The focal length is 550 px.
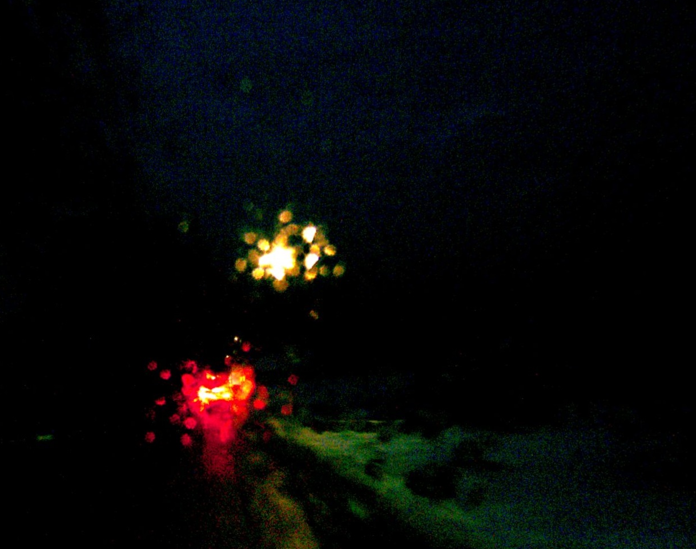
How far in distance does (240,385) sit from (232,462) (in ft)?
202

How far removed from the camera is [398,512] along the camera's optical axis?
6.08 meters

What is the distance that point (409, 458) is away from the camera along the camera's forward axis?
10044 millimetres

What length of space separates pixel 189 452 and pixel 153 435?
5.18 metres

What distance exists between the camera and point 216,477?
27.3 ft

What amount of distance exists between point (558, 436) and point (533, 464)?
393cm

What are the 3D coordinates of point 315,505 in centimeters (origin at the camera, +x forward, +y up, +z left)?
(672, -284, 35)

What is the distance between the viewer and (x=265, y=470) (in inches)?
363

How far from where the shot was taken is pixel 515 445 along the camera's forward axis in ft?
38.7

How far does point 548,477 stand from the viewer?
322 inches

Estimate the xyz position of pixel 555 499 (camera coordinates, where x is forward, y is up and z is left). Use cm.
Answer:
(661, -251, -232)

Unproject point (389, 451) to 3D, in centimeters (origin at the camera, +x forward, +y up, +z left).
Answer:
(1146, -355, -90)

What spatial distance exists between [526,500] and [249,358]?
217 feet

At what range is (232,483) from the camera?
7810 mm

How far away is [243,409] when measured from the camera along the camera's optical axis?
228 ft

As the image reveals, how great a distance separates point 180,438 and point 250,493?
26.7ft

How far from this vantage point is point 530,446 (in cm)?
1175

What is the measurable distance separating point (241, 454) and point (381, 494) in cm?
508
